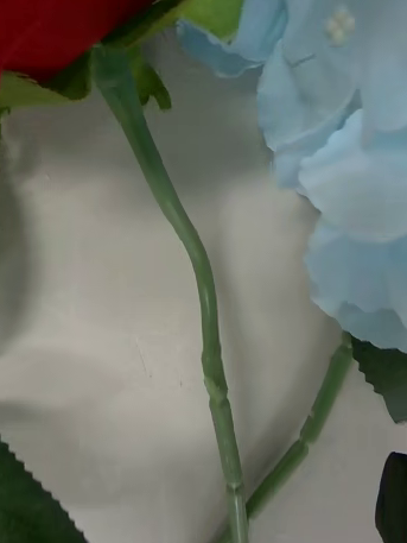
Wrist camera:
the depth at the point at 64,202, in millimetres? 125 mm
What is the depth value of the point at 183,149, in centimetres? 12.4 cm
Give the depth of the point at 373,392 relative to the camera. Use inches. 5.8 in
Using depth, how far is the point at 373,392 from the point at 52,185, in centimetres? 11.3 cm
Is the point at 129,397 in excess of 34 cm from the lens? no
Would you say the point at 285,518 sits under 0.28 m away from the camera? yes
